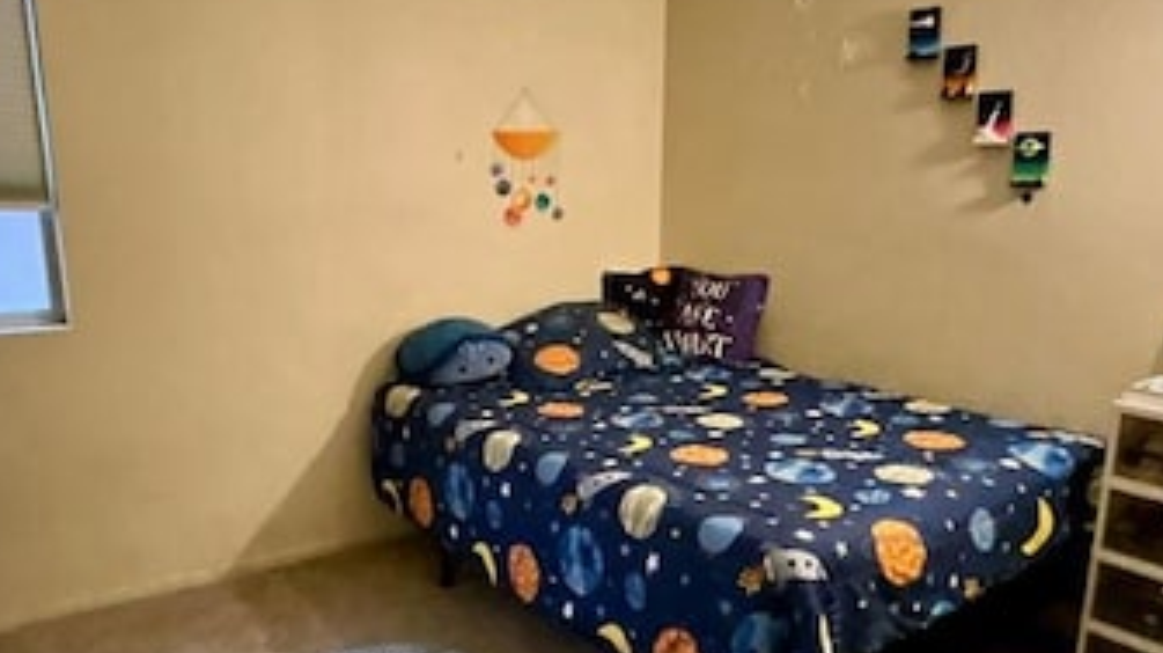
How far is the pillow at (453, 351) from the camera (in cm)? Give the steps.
Edge pixels: (393, 351), (513, 351)
Real size ≈ 39.3 cm
Apparent size = 513 - 393 = 120 px
Focal length ≈ 940 px
Distance = focal length × real size / apparent size = 940 × 39.3 / 120 = 307.9 cm
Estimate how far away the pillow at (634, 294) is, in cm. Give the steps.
Edge pixels: (600, 294), (676, 294)
Real size ≈ 28.6 cm
Apparent size = 676 - 600 = 76 px
Distance = focal length × real size / apparent size = 940 × 28.6 / 76 = 353.7 cm
